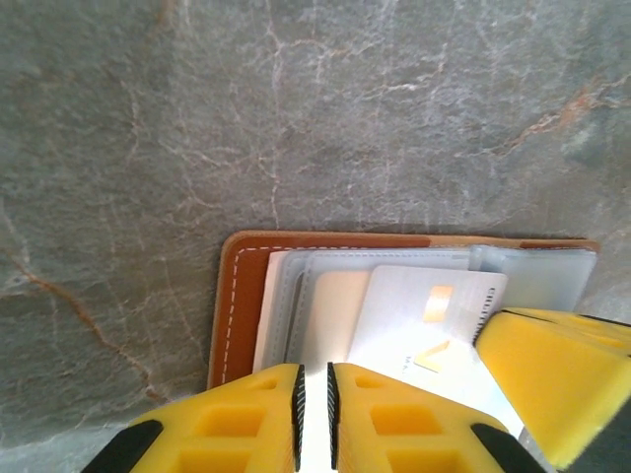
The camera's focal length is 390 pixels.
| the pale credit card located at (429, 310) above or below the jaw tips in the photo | above |
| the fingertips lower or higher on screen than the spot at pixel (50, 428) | higher |
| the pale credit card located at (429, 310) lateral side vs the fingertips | right |
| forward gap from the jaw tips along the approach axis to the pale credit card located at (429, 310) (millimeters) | 25 |
